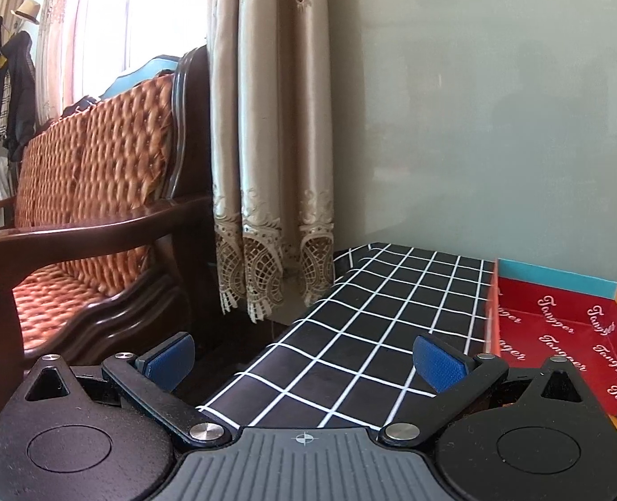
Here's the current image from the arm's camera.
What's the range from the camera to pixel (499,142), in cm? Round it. The depth is 46 cm.
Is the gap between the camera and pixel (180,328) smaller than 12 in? No.
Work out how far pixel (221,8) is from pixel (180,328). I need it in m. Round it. Around 0.61 m.
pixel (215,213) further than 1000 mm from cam No.
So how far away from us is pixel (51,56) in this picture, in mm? Around 1102 mm.
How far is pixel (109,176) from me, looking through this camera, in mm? 701 mm.
